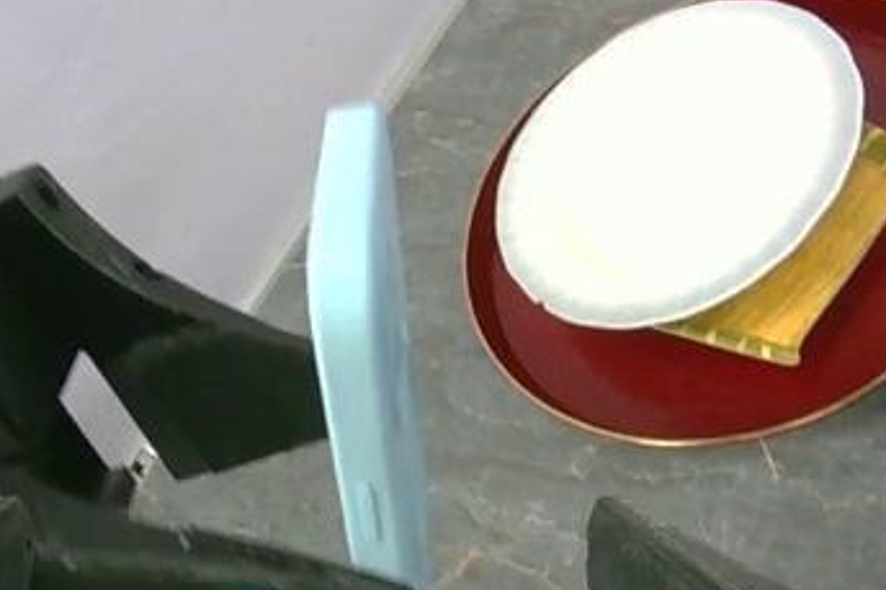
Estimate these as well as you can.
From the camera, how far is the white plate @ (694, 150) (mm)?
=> Around 567mm.
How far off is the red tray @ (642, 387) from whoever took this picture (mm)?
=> Around 570mm.
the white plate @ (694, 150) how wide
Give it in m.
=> Around 0.204m.
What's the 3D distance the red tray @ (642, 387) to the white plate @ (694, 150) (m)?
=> Around 0.137m.
